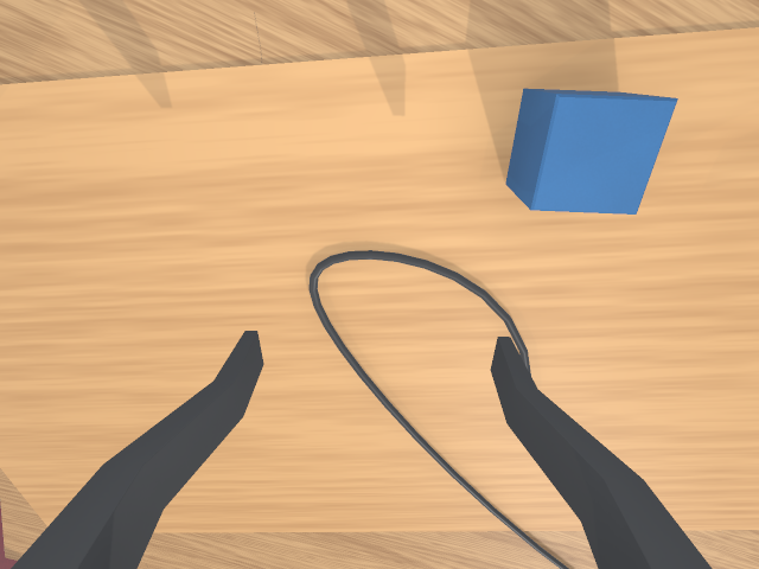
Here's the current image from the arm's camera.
Please say if the cube is on the left or right of the tool.
[A] right [B] left

A

How far do the arm's fingertips sit from pixel <225, 479>?
[A] 0.114 meters [B] 0.206 meters

B

Does aligning the hand with pixel <362, 480> involve moving right?
[A] Yes [B] No

B

how much to nudge the hand left or right for pixel <626, 255>
[A] 0.116 meters left [B] 0.116 meters right

B

Given the gripper's current pointing direction, how far ahead of the fingertips is the cube? (in meters)

0.026 meters

Along the gripper's forward direction, how far do the fingertips have left to pixel <626, 255>?
[A] 0.030 meters [B] 0.042 meters [C] 0.060 meters [D] 0.085 meters

C

